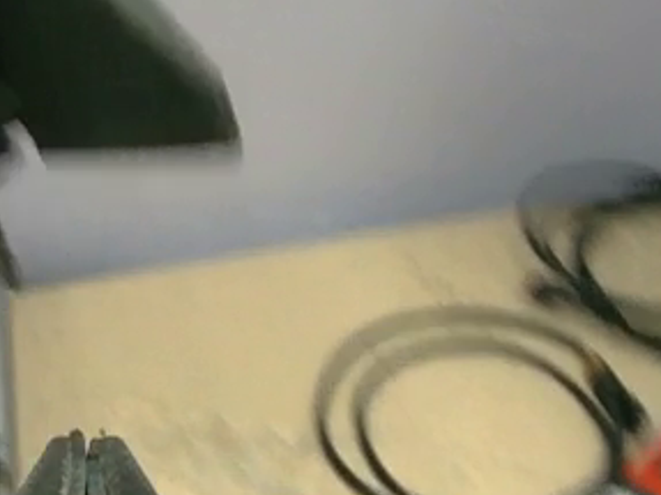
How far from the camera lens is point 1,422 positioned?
0.587m

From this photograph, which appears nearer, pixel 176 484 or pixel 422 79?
pixel 176 484

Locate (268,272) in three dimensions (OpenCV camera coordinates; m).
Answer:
(-0.047, 0.018, 0.724)

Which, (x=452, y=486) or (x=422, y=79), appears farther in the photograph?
(x=422, y=79)

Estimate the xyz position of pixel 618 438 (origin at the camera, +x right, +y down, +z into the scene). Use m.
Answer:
(0.153, 0.105, 0.597)

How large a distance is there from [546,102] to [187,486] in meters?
0.386

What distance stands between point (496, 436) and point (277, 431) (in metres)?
0.124

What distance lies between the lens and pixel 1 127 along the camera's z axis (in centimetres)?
20.7

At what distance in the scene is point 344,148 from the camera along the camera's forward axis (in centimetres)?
73.6

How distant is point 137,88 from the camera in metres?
0.166

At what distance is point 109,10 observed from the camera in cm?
16.1

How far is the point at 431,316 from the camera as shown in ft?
2.250

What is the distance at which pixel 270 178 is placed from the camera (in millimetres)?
732

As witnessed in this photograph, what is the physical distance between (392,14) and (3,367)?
13.72 inches

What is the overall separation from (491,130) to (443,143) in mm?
36

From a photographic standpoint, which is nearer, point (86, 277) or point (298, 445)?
point (298, 445)

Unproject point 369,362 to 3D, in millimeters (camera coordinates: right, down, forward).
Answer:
(21, 72, 650)

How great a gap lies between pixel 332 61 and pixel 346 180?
9.7 cm

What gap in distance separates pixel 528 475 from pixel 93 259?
337mm

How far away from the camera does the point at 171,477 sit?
57.4cm

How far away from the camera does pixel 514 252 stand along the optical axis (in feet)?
2.439
